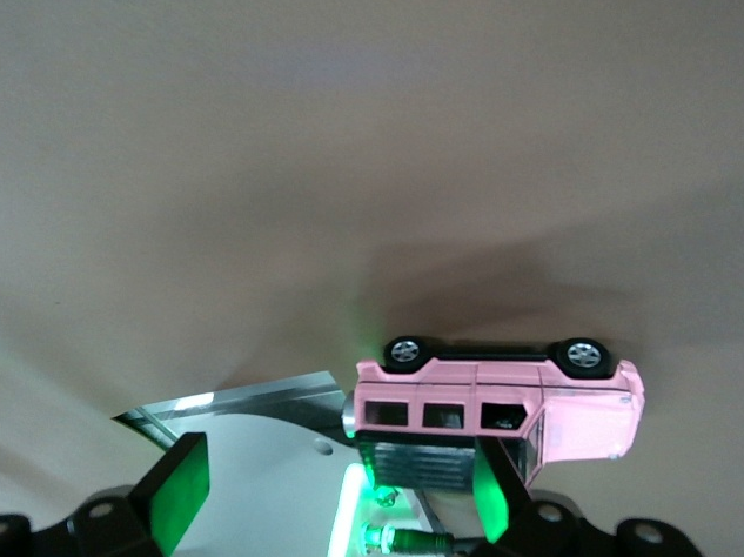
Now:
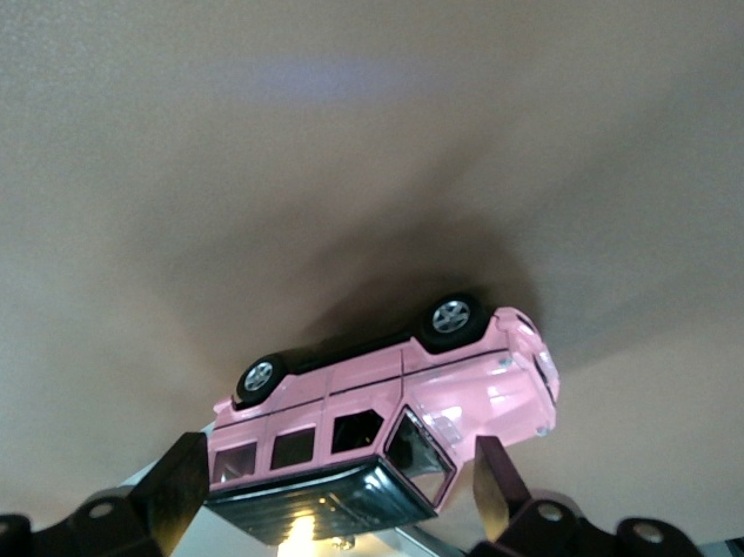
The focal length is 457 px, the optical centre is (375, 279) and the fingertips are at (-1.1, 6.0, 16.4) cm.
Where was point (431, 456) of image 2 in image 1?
[534, 451]
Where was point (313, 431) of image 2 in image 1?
[462, 407]
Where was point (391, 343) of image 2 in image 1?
[530, 359]
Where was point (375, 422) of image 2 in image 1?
[515, 414]
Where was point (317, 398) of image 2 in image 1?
[465, 383]
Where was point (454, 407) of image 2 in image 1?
[571, 420]
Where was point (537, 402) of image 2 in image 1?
[627, 434]
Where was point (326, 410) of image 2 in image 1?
[474, 394]
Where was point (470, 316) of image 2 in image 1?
[601, 360]
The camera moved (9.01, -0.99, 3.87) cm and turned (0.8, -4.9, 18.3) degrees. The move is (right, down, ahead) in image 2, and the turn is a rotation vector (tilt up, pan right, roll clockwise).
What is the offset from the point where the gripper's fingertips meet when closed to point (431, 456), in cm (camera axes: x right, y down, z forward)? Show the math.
In image 1: (534, 451)
Lens distortion: small
With the camera's turn undone = (534, 451) rotated by (-0.8, 4.9, -18.3) degrees = (629, 397)
Parallax in x = 629 - 431 = 198 px
Pixels from centre = 629 - 375 = 254 px
Depth = (focal length * move right - pixels from centre * move ahead) / parallax = (457 * 9.01 - 254 * 3.87) / 198 = (4117.57 - 982.98) / 198 = 3134.59 / 198 = 15.8 cm
Right of the camera = (x - centre x) * depth / focal length = (431 - 375) * 15.8 / 457 = 1.9 cm
Down from the camera = (y - centre y) * depth / focal length = (456 - 279) * 15.8 / 457 = 6.1 cm
Offset = (right, down, depth) - fingertips = (1.9, 6.1, 15.8) - (-1.1, 6.0, 16.4) = (3.0, 0.1, -0.6) cm
Between the fingers? maybe
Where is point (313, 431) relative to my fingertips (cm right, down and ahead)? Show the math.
In image 1: (462, 407)
Lens distortion: small
With the camera's turn undone = (462, 407) rotated by (-0.8, 4.9, -18.3) degrees = (541, 376)
Parallax in x = 541 - 313 = 228 px
Pixels from centre = 541 - 375 = 166 px
Depth = (focal length * move right - pixels from centre * move ahead) / parallax = (457 * 9.01 - 166 * 3.87) / 228 = (4117.57 - 642.42) / 228 = 3475.15 / 228 = 15.2 cm
Right of the camera = (x - centre x) * depth / focal length = (313 - 375) * 15.2 / 457 = -2.1 cm
Down from the camera = (y - centre y) * depth / focal length = (431 - 279) * 15.2 / 457 = 5.1 cm
Offset = (right, down, depth) - fingertips = (-2.1, 5.1, 15.2) - (-1.1, 6.0, 16.4) = (-1.0, -0.9, -1.2) cm
Between the fingers? yes
